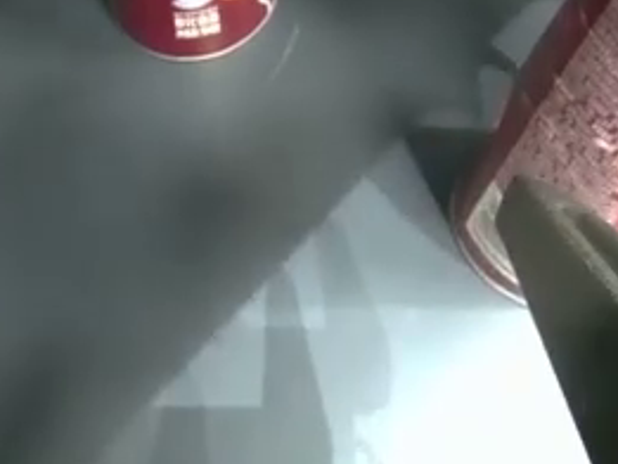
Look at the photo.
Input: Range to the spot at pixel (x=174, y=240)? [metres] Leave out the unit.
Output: 0.268
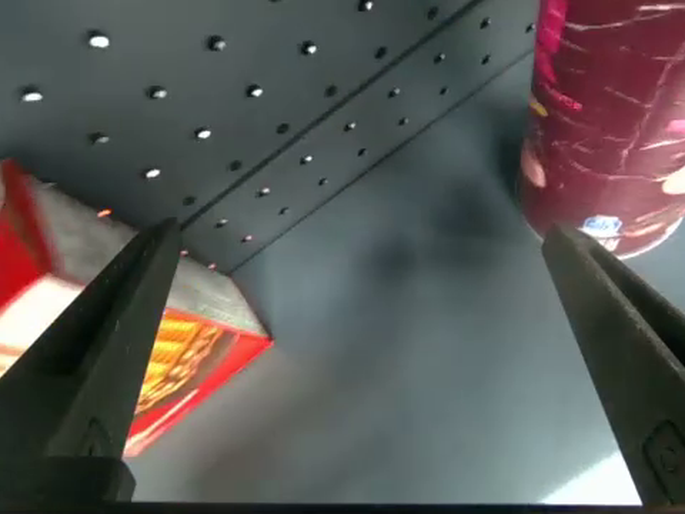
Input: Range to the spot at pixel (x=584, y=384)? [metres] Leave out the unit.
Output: 0.189
